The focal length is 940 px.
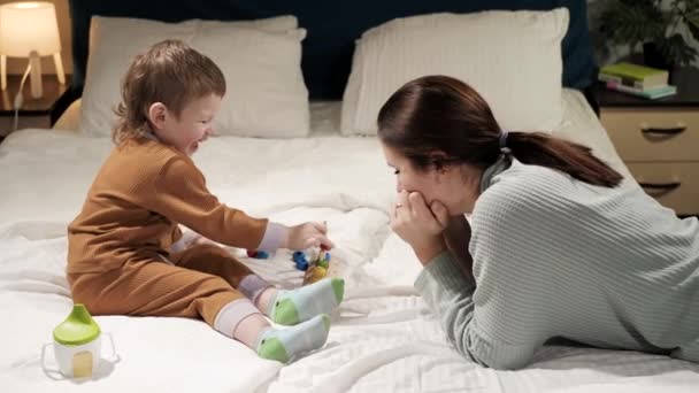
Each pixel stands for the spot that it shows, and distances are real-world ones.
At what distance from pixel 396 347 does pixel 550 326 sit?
0.85 feet

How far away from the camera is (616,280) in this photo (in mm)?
1461

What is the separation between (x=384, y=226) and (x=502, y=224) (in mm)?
822

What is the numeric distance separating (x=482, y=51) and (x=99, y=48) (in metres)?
1.25

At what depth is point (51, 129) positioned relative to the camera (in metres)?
3.11

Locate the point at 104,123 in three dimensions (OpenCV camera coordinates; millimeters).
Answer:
(-776, -231, 2965)

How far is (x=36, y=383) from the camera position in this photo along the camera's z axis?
1.52m

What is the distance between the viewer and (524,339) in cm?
149

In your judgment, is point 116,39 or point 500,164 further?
point 116,39

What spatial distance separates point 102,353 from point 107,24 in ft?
5.92

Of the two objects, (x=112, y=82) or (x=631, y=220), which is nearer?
(x=631, y=220)

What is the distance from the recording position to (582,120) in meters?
3.07

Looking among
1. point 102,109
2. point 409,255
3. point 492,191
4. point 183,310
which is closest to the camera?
point 492,191

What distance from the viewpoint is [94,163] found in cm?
272

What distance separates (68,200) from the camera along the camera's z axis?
244cm

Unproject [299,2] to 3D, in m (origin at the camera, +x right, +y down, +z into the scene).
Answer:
(-0.18, -0.69, 3.33)

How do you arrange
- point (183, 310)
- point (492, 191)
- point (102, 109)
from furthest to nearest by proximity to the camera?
point (102, 109), point (183, 310), point (492, 191)

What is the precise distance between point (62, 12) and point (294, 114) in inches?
45.3

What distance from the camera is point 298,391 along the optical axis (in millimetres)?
1494

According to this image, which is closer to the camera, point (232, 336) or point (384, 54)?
point (232, 336)

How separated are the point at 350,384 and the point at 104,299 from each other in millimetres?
565

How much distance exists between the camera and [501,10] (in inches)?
125

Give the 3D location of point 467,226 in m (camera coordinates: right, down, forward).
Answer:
(0.23, 0.06, 1.80)
